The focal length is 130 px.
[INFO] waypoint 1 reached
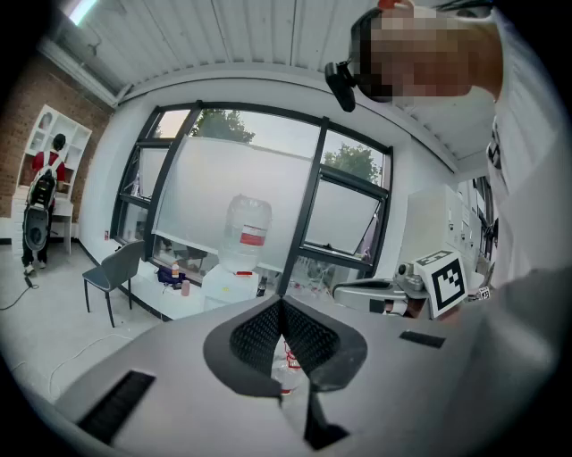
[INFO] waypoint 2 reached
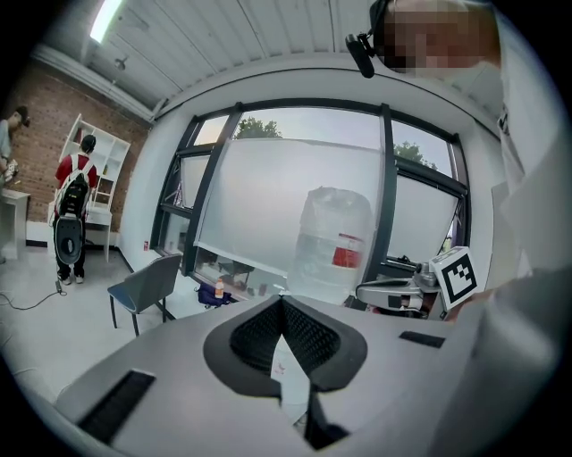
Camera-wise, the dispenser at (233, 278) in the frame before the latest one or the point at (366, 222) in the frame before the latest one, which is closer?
dispenser at (233, 278) in the frame before the latest one

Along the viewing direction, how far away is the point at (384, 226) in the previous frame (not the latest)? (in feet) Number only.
4.3

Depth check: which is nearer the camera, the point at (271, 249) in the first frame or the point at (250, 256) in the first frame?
point at (250, 256) in the first frame

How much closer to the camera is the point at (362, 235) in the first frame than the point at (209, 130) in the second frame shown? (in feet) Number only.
0.8

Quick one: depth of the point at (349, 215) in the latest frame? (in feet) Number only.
1.3

